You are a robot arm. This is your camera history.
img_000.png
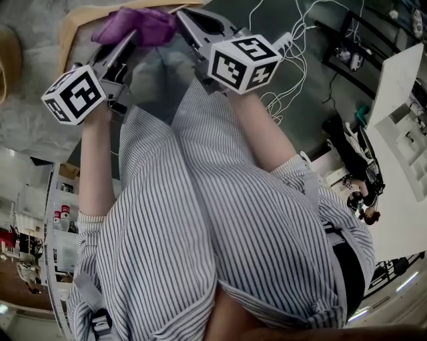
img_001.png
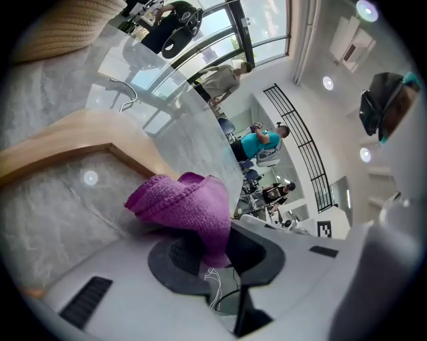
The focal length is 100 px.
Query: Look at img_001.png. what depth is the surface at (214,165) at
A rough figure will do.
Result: 1 ft
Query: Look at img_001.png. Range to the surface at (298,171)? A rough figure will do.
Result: 12 ft
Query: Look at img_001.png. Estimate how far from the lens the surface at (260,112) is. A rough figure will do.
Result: 14 ft
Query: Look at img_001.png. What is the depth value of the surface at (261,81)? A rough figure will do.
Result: 11 ft
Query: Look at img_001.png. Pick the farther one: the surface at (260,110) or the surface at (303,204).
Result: the surface at (260,110)
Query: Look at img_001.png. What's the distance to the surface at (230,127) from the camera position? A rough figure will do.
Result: 6 ft
